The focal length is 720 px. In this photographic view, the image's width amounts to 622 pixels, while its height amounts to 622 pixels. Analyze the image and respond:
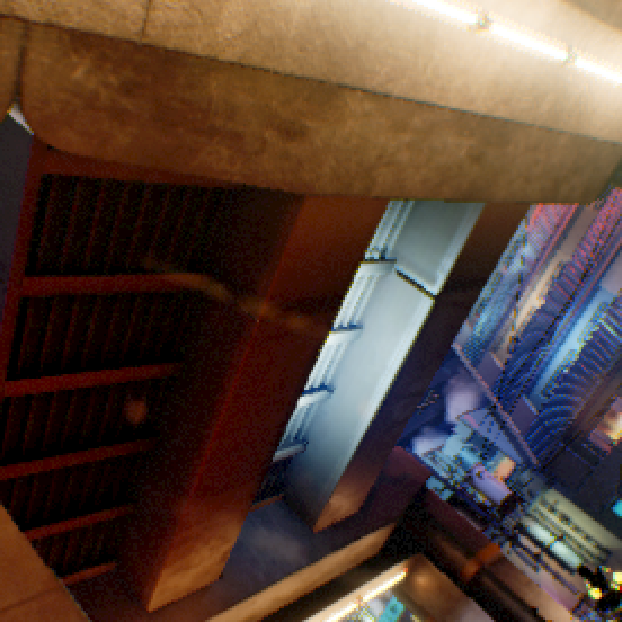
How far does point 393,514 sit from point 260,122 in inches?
576

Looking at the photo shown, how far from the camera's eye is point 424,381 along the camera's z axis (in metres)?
18.0

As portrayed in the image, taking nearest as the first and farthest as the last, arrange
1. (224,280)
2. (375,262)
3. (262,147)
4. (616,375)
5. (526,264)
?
(262,147) < (224,280) < (375,262) < (616,375) < (526,264)

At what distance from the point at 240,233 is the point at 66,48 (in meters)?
4.93

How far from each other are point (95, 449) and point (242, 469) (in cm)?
291

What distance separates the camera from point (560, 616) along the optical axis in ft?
66.1

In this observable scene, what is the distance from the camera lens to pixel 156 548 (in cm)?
1380

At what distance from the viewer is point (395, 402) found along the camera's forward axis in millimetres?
17364

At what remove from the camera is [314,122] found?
8.68 metres

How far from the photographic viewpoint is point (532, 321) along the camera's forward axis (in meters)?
35.2

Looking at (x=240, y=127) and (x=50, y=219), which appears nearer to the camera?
(x=240, y=127)

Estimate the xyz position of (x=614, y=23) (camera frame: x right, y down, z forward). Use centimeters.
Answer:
(472, -439, 1242)

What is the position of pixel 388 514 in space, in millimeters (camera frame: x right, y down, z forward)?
(2197, 5920, 20176)

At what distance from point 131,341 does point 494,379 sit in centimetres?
2763

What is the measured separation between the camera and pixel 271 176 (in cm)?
877

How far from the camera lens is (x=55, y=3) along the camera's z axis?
5042mm

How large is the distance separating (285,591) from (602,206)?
1023 inches

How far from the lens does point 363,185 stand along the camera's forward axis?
9.92 m

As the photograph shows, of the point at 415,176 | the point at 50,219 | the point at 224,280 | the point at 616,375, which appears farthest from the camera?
the point at 616,375

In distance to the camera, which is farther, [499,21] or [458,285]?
[458,285]

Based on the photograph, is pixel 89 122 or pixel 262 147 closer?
pixel 89 122

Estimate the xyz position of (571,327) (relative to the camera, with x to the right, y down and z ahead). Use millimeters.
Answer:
(11857, 1032, 34113)

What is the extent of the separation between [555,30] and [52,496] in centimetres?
1083
